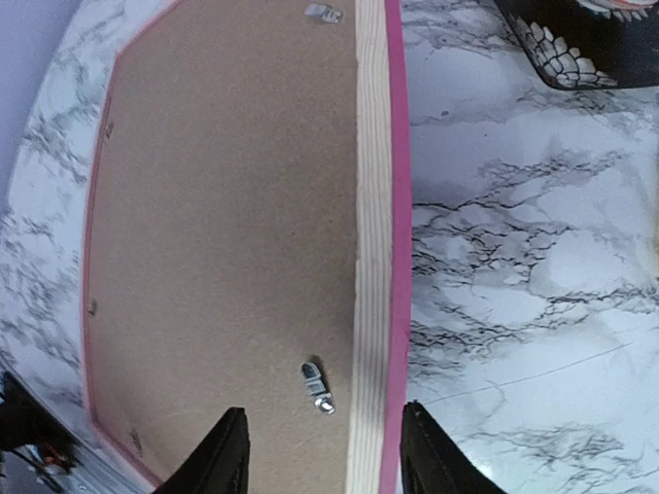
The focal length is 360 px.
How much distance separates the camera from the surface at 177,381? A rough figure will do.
8 inches

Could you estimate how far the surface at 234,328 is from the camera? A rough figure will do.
7 inches

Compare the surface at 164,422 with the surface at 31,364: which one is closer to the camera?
the surface at 164,422

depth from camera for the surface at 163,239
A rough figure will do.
9 inches

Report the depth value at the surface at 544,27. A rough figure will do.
8 inches

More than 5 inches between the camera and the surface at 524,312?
yep

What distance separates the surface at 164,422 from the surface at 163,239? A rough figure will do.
5 inches

